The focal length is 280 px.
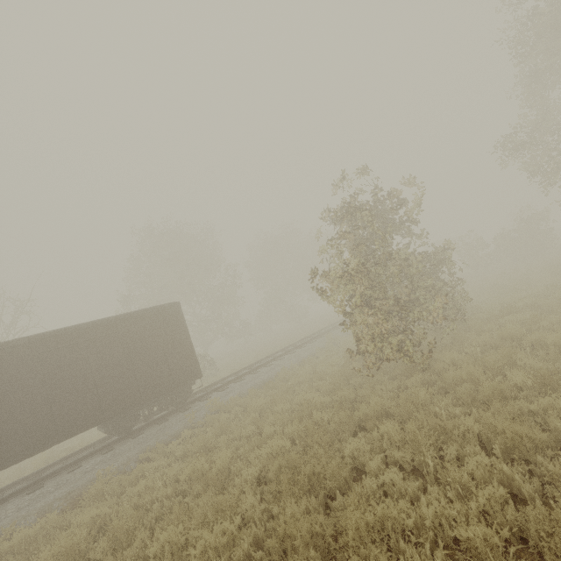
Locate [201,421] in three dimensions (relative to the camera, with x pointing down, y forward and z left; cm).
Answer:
(555, 1106, 313)

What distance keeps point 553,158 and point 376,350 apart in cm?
1521

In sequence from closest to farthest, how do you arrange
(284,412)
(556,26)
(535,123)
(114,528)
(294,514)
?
(294,514) → (114,528) → (284,412) → (556,26) → (535,123)

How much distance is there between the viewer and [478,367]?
696cm

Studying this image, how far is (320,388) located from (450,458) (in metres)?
5.38

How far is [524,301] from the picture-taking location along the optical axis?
12.0 meters

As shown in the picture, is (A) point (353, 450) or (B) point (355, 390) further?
(B) point (355, 390)

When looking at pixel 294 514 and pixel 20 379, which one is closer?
pixel 294 514

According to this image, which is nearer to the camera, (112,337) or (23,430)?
(23,430)

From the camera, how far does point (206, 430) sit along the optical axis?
1049cm

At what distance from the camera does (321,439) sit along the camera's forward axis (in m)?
6.68

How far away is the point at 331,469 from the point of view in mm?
5117

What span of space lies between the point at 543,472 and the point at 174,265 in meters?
29.0

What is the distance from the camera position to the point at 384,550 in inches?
134

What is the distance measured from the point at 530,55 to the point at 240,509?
2149 cm

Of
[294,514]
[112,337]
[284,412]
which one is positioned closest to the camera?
[294,514]

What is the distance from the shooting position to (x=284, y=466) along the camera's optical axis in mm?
5895

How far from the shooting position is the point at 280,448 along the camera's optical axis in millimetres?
6750

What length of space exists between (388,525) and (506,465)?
6.51ft

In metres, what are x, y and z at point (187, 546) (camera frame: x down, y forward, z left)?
(4.82, 5.08, 1.69)

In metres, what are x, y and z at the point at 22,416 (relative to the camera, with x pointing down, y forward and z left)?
(4.31, 8.87, 8.16)
